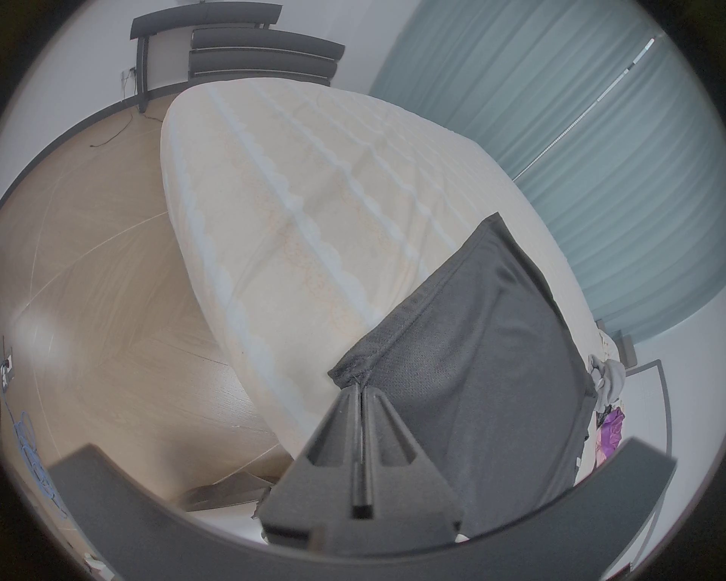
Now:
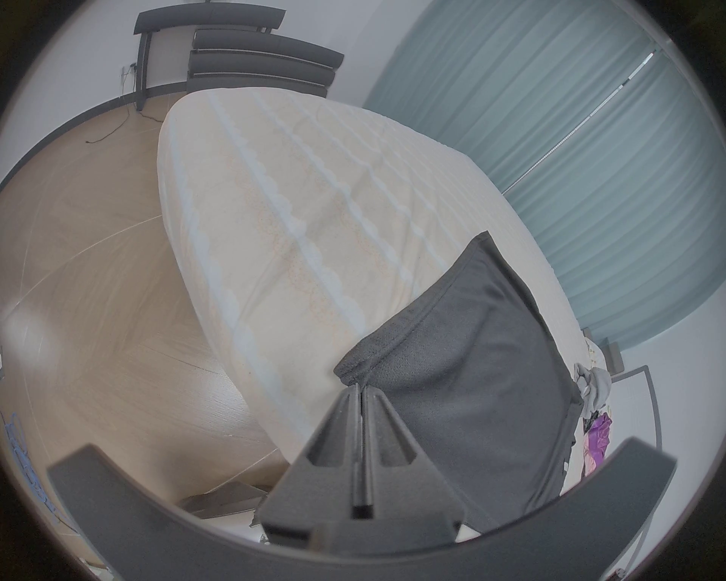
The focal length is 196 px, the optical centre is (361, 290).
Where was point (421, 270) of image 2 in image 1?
[428, 248]
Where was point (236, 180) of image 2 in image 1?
[233, 162]
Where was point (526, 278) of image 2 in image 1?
[539, 264]
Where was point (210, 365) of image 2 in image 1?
[217, 356]
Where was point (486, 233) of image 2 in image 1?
[496, 214]
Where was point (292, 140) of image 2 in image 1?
[291, 123]
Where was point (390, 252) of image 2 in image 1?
[393, 228]
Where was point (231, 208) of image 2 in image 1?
[227, 188]
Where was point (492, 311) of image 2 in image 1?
[504, 294]
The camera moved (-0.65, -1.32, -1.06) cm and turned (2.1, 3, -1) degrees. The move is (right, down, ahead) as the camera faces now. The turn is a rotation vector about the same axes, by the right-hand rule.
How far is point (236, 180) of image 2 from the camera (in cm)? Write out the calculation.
Same point in image 1: (233, 162)
Lens distortion: too large to triangulate
Estimated depth ≈ 14.9 cm
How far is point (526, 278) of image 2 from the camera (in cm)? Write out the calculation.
Same point in image 1: (539, 264)
Lens distortion: too large to triangulate
Estimated depth ≈ 42.2 cm
